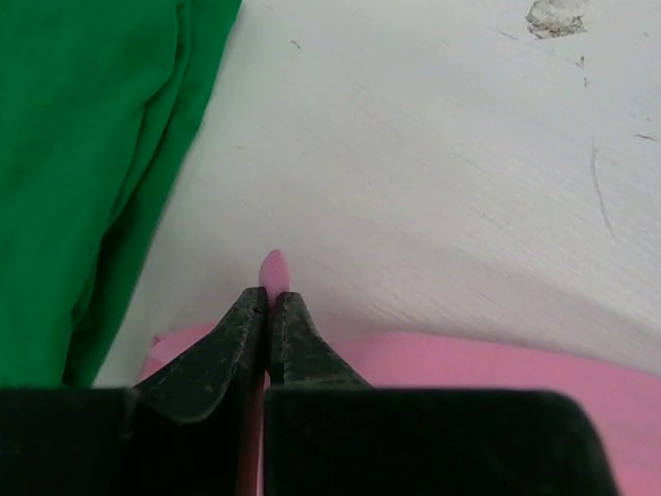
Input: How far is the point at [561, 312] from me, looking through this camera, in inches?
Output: 9 in.
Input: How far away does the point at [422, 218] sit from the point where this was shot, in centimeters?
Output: 24 cm or so.
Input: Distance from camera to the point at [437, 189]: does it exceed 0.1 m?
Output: Yes.
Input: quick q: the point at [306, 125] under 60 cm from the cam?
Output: Yes.
